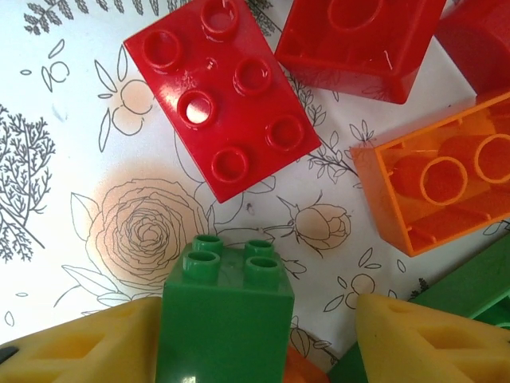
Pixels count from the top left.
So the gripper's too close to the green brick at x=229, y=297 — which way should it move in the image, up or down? Down.
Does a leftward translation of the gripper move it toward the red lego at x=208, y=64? Yes.
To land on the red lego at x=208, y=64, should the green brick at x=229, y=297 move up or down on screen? Up.
